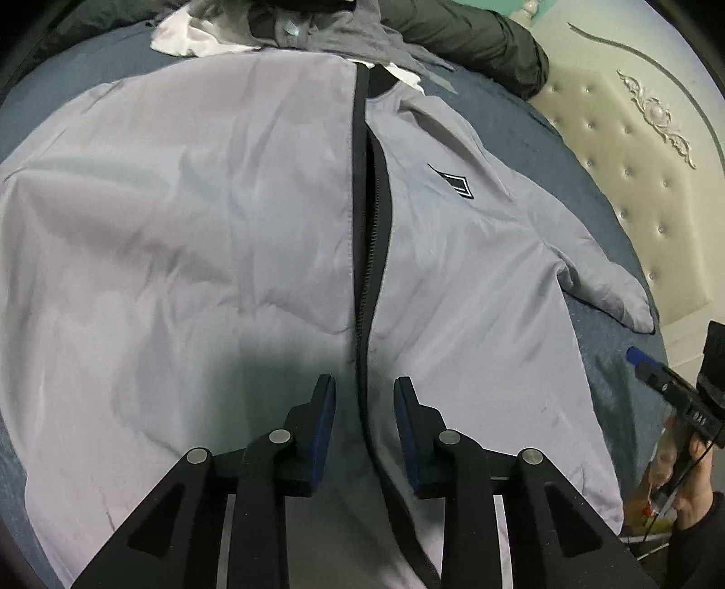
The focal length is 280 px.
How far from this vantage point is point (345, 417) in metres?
0.123

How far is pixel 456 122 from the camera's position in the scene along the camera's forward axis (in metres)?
0.225

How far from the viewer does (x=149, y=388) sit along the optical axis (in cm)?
8.7

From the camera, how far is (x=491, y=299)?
0.592ft

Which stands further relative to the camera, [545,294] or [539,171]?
[539,171]

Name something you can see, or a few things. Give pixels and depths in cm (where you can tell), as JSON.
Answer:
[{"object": "light grey zip jacket", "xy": [181, 204], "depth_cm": 10.6}, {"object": "tufted cream headboard", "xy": [635, 159]}]

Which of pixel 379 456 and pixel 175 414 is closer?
pixel 175 414

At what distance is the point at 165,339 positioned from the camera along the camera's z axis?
0.320ft

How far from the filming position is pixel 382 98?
24.2 cm

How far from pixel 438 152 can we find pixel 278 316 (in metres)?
0.217

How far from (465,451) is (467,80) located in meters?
0.852

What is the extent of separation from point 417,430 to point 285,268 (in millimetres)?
94

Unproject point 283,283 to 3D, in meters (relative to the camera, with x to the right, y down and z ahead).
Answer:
(-0.038, -0.011, 0.130)

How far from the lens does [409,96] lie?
0.817 ft

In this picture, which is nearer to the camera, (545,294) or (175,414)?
(175,414)

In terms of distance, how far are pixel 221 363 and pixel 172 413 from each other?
3.2 centimetres

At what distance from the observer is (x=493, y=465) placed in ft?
0.221

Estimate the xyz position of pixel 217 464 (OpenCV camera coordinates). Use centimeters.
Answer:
(-4.4, 4.7, 6.6)
